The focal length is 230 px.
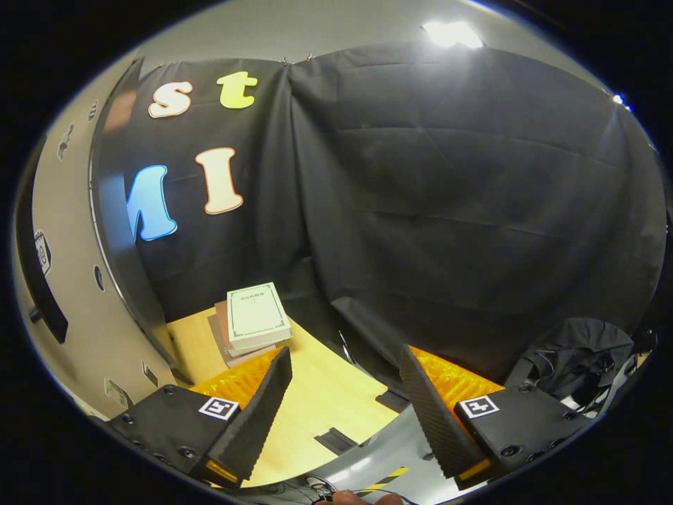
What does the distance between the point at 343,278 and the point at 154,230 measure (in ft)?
2.65

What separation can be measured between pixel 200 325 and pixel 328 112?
1068mm

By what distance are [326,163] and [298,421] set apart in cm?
98.3

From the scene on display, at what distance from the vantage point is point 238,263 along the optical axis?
888 millimetres

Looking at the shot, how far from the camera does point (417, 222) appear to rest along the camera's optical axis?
0.73 metres

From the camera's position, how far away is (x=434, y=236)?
0.71 meters

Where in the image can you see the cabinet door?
(70, 281)

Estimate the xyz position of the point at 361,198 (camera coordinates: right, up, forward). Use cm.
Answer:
(9.3, 23.1, 82.0)

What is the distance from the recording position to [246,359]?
0.52m

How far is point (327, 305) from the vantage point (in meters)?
1.03

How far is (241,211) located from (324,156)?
0.43 metres

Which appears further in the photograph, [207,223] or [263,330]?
[207,223]

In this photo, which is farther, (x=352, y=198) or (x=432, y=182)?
(x=352, y=198)

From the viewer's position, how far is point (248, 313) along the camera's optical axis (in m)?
0.58

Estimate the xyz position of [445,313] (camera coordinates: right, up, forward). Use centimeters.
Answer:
(42.0, -26.8, 76.0)

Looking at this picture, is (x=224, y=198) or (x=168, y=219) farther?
(x=224, y=198)

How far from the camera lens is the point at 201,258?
0.77 m

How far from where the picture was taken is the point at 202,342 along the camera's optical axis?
0.58m
